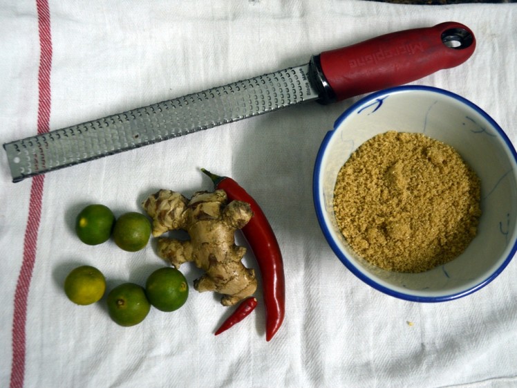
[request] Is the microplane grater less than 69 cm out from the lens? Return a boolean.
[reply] true
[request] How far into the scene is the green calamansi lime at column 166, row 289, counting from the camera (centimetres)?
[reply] approximately 46 cm
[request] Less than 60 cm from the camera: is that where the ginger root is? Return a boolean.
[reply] true
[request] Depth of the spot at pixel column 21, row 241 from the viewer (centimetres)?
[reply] approximately 49 cm
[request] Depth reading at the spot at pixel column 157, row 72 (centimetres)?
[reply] approximately 52 cm
